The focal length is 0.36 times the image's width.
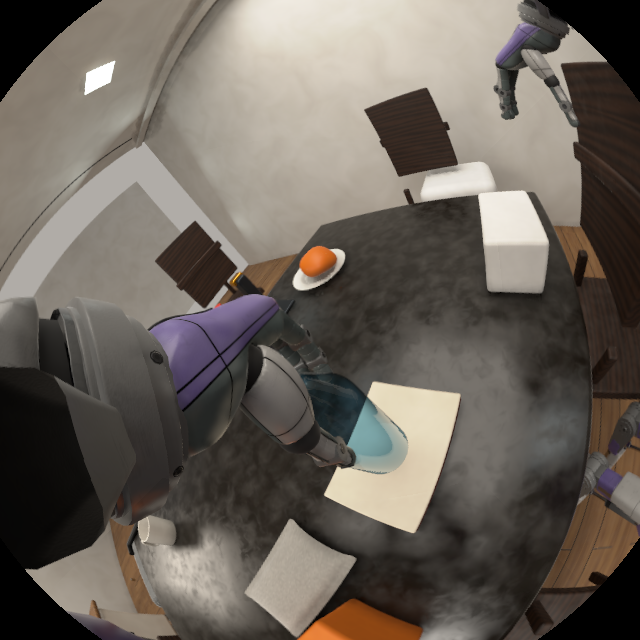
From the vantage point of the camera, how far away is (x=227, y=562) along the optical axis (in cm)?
27.3

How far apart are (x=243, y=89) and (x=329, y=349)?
8.018 ft

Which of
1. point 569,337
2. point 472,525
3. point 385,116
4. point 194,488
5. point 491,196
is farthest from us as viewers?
point 385,116

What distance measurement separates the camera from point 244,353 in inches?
3.14

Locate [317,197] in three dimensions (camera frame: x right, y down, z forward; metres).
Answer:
(-0.026, -1.271, 2.193)

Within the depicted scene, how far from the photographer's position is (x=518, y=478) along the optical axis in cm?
18.2

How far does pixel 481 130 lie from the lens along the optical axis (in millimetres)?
944

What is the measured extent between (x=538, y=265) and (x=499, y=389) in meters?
0.23

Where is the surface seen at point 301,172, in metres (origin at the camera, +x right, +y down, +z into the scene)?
(-0.184, -1.467, 1.996)

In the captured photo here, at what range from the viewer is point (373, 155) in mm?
1554

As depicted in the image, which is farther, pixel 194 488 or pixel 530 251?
pixel 194 488

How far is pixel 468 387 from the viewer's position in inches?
12.47

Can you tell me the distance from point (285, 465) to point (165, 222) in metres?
5.46

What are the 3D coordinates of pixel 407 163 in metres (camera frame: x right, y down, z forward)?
(0.495, -0.886, 1.049)

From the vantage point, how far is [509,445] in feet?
0.72

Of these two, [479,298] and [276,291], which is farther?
[276,291]

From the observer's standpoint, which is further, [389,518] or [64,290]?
[64,290]

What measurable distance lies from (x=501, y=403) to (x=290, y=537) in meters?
0.40

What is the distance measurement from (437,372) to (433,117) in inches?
48.03

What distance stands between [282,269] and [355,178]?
62.72 inches

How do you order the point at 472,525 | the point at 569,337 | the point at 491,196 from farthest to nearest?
the point at 491,196, the point at 569,337, the point at 472,525

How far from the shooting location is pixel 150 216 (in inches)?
146.42

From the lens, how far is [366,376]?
44.4cm
